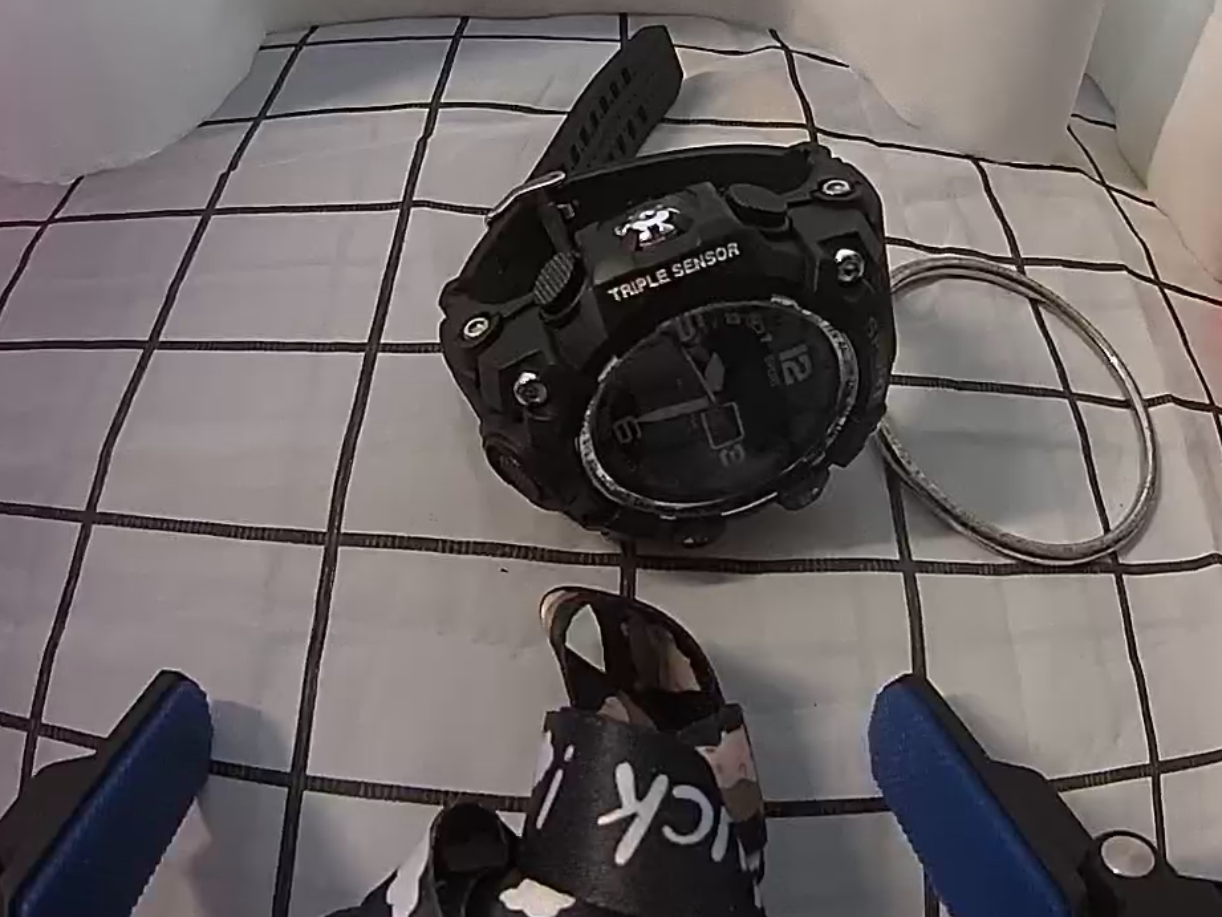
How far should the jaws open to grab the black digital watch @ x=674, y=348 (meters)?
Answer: 0.068 m
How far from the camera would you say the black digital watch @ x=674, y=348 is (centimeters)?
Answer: 9.8 cm
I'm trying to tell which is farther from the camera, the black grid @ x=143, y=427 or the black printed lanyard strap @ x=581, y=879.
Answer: the black grid
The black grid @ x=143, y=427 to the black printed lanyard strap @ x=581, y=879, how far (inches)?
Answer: 4.5 in
